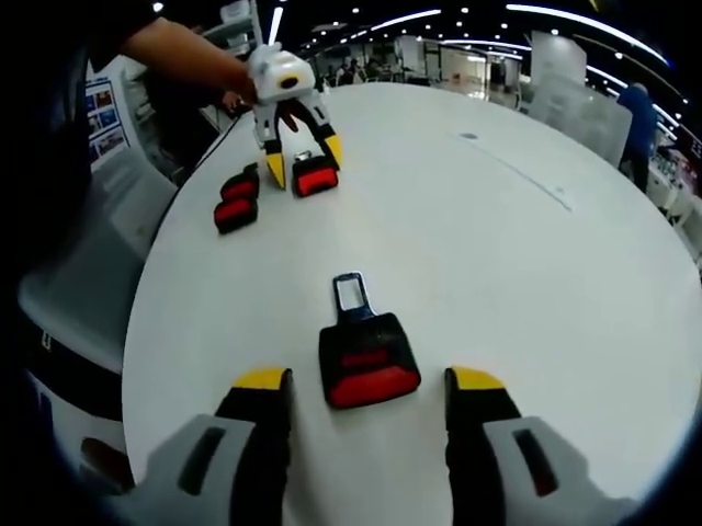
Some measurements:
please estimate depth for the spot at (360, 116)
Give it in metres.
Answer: 0.512 metres
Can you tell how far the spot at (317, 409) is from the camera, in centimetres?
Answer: 11.5 centimetres
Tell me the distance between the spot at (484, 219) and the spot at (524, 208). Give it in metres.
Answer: 0.070 metres
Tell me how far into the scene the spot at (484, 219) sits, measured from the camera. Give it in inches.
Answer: 8.0 inches
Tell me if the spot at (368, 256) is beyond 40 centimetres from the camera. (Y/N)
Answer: N
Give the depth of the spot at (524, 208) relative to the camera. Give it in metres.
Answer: 0.210 metres
